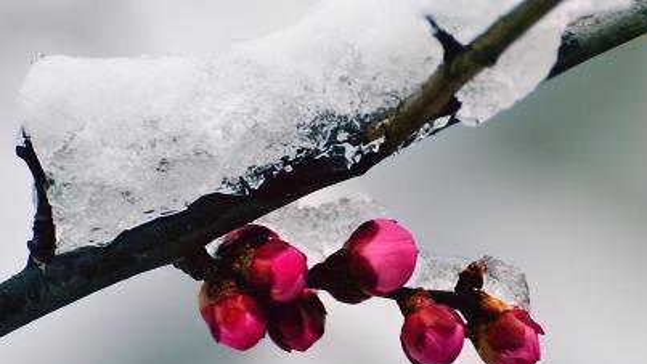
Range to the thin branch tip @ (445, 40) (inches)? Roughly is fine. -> 6 in or so.
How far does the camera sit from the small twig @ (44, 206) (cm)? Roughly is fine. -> Somewhere near 18 cm.
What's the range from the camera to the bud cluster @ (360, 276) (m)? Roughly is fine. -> Close to 0.20 m.
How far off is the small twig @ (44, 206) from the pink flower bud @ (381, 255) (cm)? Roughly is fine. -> About 4 cm, straight-line.
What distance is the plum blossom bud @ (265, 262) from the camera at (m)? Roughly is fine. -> It's about 0.19 m away.
